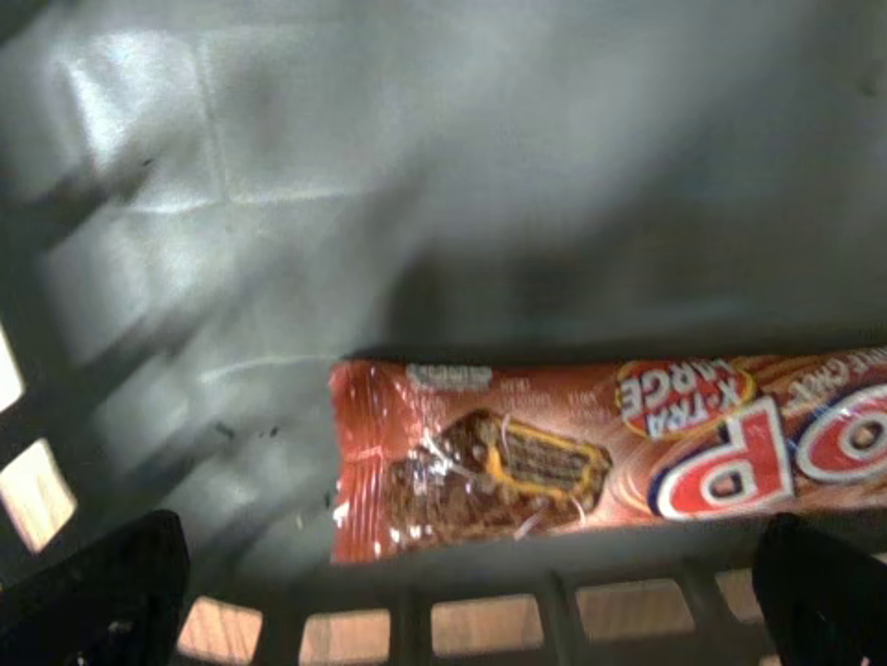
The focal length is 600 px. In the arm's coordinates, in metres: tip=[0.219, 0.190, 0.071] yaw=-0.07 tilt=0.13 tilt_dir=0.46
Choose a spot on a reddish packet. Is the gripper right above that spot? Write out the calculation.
Reddish packet: at (496, 452)
Spot straight below the gripper: (441, 415)
Offset right in the picture ≈ 0.013 m
Offset up in the picture ≈ -0.009 m
Picture right, in the arm's axes = (cos(yaw), sin(yaw)) = (cos(-0.07), sin(-0.07)) = (0.998, -0.070)
Picture up, in the arm's axes = (-sin(yaw), cos(yaw)) = (0.070, 0.998)
Move = offset right * picture right + offset up * picture up = 0.013 * (0.998, -0.070) + (-0.009) * (0.070, 0.998) = (0.012, -0.010) m
Target = tip + move = (0.219, 0.190) + (0.012, -0.010) = (0.231, 0.180) m
Distance to move = sqrt(0.012^2 + (-0.010)^2) = 0.016 m
Lined up (within 0.02 m)? 0.016 < 0.02, so yes
